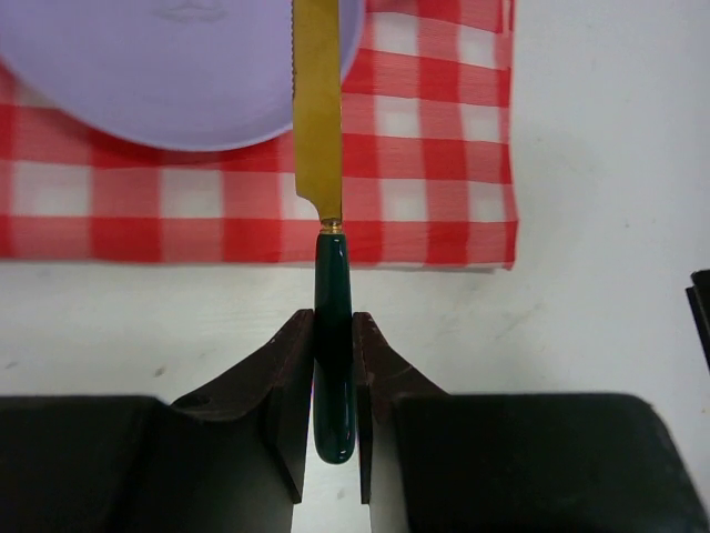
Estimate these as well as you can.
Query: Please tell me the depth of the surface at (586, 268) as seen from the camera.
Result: 37.2 cm
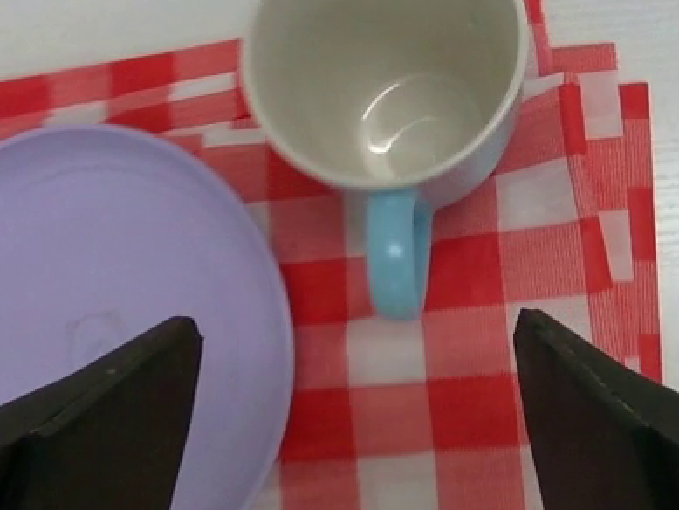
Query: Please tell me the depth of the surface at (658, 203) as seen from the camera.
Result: 26.8 cm
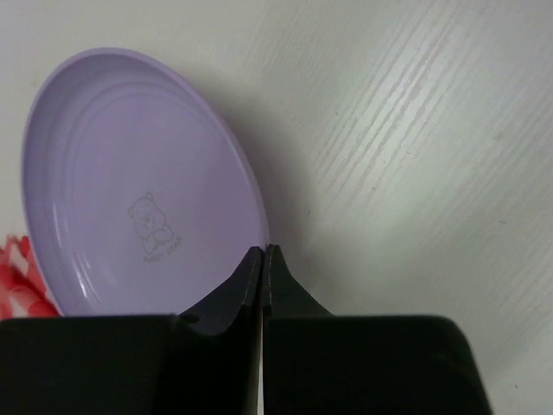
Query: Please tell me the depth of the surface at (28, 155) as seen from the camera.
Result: 22.7 cm
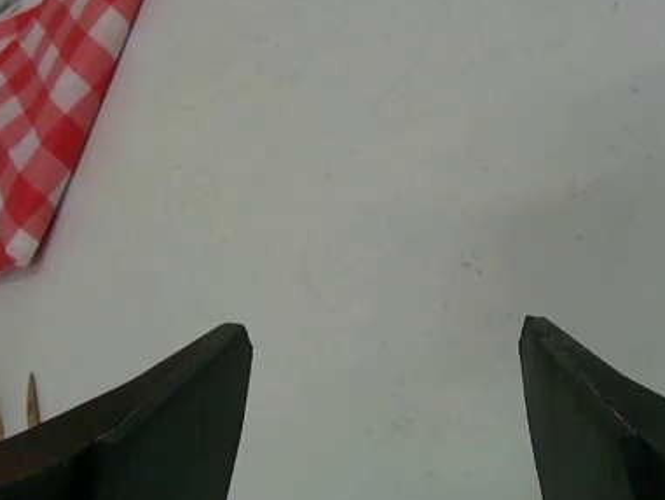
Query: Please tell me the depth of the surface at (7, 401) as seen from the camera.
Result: 53.4 cm
